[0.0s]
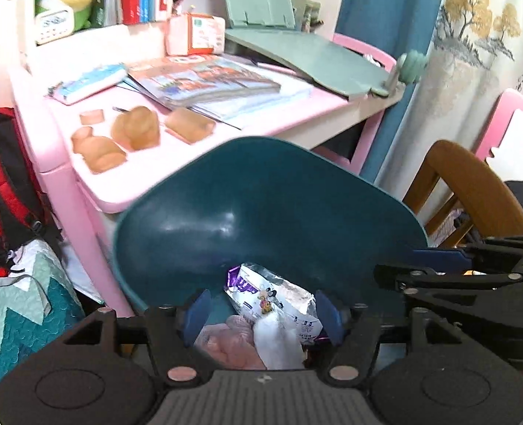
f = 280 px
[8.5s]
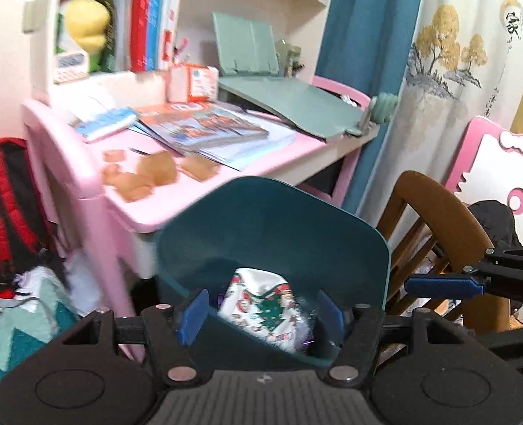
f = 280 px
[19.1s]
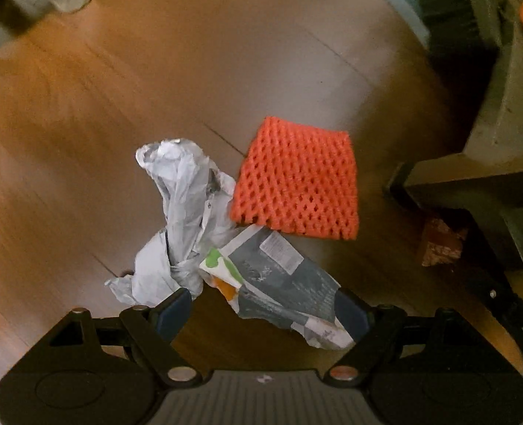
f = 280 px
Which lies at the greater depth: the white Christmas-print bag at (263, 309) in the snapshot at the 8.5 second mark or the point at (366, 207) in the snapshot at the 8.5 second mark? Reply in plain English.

Measured from the camera, the farther of the white Christmas-print bag at (263, 309) in the snapshot at the 8.5 second mark and the point at (366, 207) in the snapshot at the 8.5 second mark is the point at (366, 207) in the snapshot at the 8.5 second mark.

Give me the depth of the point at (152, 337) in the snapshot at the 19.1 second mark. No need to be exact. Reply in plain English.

Seen from the camera, the point at (152, 337) in the snapshot at the 19.1 second mark lies at a depth of 8 cm.

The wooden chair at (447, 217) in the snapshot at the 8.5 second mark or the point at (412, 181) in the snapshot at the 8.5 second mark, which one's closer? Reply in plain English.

Of the point at (412, 181) in the snapshot at the 8.5 second mark and the wooden chair at (447, 217) in the snapshot at the 8.5 second mark, the one in front from the camera's view is the wooden chair at (447, 217) in the snapshot at the 8.5 second mark.

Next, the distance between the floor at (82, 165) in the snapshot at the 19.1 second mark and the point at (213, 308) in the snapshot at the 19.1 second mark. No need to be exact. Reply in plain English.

The distance separating the floor at (82, 165) in the snapshot at the 19.1 second mark and the point at (213, 308) in the snapshot at the 19.1 second mark is roughly 17 cm.

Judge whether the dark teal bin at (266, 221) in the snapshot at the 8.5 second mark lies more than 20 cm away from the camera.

Yes.

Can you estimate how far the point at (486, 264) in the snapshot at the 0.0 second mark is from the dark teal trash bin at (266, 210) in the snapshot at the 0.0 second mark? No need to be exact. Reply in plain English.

The straight-line distance between the dark teal trash bin at (266, 210) in the snapshot at the 0.0 second mark and the point at (486, 264) in the snapshot at the 0.0 second mark is 25 cm.

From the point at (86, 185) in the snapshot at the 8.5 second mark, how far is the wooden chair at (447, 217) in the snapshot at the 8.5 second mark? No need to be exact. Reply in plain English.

Going straight from the point at (86, 185) in the snapshot at the 8.5 second mark to the wooden chair at (447, 217) in the snapshot at the 8.5 second mark covers 51 cm.

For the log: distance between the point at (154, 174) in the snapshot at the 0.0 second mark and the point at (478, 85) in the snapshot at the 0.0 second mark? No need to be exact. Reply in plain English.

Straight-line distance, the point at (154, 174) in the snapshot at the 0.0 second mark to the point at (478, 85) in the snapshot at the 0.0 second mark: 114 cm.

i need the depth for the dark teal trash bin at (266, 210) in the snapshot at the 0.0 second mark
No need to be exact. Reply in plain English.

The photo places the dark teal trash bin at (266, 210) in the snapshot at the 0.0 second mark at a depth of 34 cm.

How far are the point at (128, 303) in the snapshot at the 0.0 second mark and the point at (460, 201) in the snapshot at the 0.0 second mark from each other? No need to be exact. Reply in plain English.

Measured in 3D, the distance from the point at (128, 303) in the snapshot at the 0.0 second mark to the point at (460, 201) in the snapshot at the 0.0 second mark is 55 cm.

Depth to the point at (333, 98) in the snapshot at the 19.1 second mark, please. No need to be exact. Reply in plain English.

The photo places the point at (333, 98) in the snapshot at the 19.1 second mark at a depth of 24 cm.

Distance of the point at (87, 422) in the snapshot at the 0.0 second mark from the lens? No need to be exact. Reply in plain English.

The camera depth at the point at (87, 422) in the snapshot at the 0.0 second mark is 3 cm.

